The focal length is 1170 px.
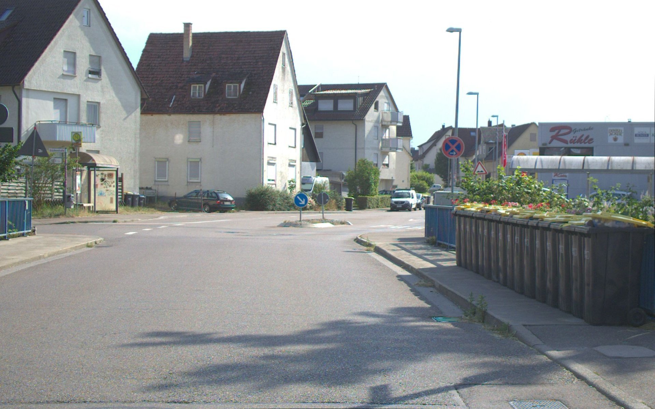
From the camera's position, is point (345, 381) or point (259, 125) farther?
point (259, 125)

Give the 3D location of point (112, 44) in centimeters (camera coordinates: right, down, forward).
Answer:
(-1191, -868, 6554)

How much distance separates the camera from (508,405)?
8505 mm

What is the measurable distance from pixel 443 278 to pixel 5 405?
1118 centimetres

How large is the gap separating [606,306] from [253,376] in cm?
424

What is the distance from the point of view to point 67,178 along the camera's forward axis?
56.4 metres

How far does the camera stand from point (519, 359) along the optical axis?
10.7 meters

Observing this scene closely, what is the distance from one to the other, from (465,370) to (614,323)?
2.65m

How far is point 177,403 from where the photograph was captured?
8325 millimetres

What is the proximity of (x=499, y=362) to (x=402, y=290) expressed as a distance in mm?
7075

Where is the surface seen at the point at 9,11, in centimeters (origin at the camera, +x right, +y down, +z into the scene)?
(-1805, -1074, 6675)

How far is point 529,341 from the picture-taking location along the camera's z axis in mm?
11568

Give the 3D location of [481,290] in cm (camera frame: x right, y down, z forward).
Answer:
(221, 127, 1652)

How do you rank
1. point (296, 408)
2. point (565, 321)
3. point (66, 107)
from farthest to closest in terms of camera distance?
point (66, 107), point (565, 321), point (296, 408)

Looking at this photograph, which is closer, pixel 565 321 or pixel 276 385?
pixel 276 385

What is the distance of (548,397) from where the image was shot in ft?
29.0

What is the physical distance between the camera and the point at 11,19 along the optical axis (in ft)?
215

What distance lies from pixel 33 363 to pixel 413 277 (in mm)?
10738

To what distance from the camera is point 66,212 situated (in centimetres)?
4630

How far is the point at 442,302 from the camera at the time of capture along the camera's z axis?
52.8 ft

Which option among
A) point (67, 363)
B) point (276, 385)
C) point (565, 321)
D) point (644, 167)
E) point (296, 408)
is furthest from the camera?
point (644, 167)

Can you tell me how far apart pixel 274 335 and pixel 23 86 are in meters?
52.1

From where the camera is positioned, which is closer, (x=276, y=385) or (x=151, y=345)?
(x=276, y=385)
